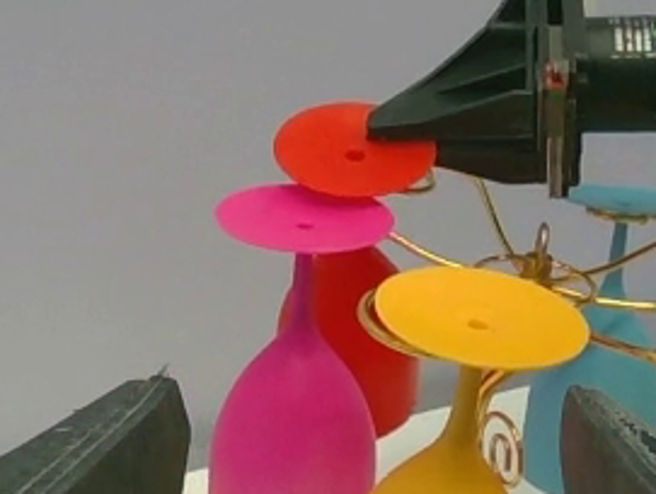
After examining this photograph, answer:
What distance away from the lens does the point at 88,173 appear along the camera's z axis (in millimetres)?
708

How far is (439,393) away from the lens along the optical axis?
0.940 m

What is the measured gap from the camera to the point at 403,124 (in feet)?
1.463

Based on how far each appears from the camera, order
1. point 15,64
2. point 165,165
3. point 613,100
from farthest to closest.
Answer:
point 165,165 → point 15,64 → point 613,100

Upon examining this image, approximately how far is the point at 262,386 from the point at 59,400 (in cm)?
40.8

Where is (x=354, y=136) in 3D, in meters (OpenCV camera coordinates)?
(0.013, -0.051, 0.448)

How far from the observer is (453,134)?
44.5cm

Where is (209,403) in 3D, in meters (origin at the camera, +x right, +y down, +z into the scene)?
(-0.104, 0.138, 0.841)

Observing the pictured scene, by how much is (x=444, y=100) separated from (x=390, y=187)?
60 millimetres

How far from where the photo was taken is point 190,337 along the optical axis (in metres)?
0.804

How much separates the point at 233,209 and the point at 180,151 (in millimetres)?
347

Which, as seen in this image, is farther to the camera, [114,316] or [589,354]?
[114,316]

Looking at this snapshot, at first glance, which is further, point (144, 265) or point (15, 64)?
point (144, 265)

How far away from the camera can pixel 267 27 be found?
72.7 cm

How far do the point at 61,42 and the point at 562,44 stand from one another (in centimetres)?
37.2

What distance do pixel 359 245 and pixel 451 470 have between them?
0.096m

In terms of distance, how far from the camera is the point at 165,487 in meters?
0.141

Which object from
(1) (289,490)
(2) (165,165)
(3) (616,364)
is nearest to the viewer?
(1) (289,490)

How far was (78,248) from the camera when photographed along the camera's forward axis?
2.389 feet

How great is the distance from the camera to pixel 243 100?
2.433 feet

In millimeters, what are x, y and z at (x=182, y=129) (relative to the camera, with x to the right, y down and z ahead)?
(-108, -88, 729)

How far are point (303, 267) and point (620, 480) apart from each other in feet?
0.999

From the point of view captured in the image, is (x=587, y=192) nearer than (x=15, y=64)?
Yes
